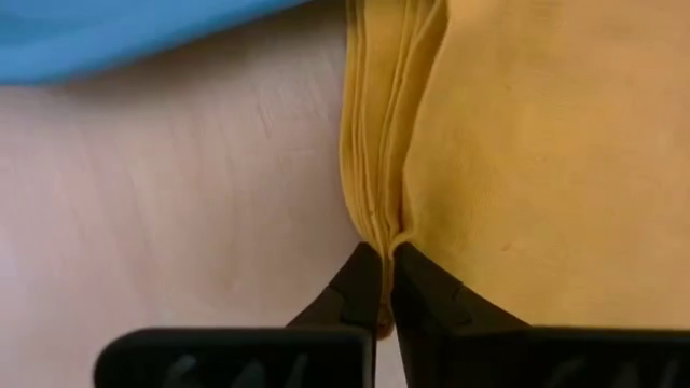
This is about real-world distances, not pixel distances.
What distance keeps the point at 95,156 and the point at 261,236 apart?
0.047 metres

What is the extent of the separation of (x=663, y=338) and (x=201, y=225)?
87 mm

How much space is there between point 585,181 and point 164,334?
11.4 cm

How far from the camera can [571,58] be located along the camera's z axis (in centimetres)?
9.8

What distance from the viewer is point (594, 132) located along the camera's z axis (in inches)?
3.96

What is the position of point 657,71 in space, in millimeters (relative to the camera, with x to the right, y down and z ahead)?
(88, -35, 97)

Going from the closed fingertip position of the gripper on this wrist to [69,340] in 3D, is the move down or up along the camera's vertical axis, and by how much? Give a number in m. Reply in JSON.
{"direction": "down", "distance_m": 0.021}

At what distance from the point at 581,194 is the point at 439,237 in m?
0.044

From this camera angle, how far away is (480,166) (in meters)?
0.103

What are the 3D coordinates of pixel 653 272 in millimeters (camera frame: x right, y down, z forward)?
(94, 23, 105)

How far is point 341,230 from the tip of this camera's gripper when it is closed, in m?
0.025

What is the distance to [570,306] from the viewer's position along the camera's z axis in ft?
0.352

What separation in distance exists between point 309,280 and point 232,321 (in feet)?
0.074

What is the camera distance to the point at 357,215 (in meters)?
0.093

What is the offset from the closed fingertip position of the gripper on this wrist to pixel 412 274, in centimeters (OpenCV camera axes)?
(0.5, 0.0, -2.9)

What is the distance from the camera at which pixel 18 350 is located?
3.68 inches

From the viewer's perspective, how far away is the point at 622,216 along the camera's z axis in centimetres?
10.4

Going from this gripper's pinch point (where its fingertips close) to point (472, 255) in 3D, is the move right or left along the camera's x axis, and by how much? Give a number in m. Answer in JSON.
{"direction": "right", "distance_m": 0.028}

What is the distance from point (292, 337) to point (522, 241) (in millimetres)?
91

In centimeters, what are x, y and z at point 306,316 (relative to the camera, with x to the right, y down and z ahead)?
(-0.7, 2.1, 6.2)

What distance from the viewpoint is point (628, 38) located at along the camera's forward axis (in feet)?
0.317

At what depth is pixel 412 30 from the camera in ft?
0.325
